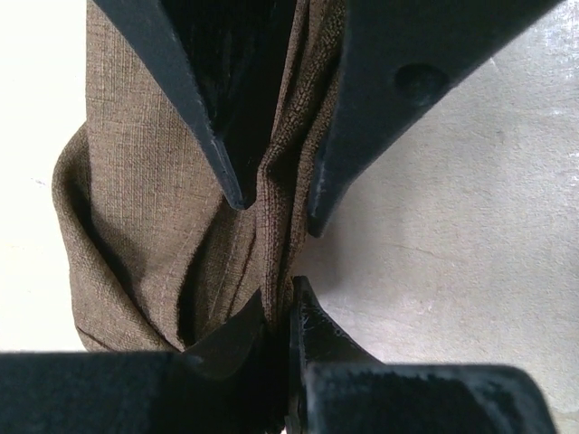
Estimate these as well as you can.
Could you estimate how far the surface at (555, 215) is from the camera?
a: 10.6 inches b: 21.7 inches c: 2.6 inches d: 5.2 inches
d
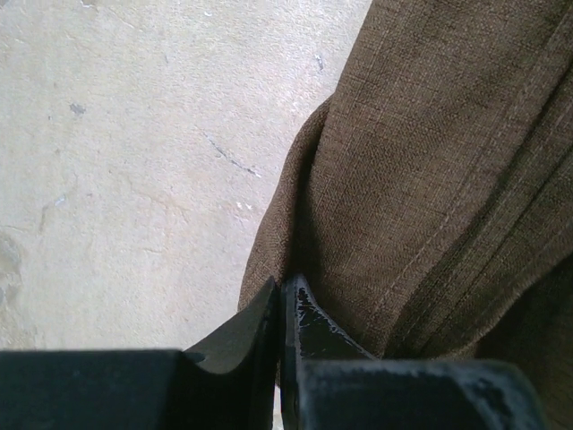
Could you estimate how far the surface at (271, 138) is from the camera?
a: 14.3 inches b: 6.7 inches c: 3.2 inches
b
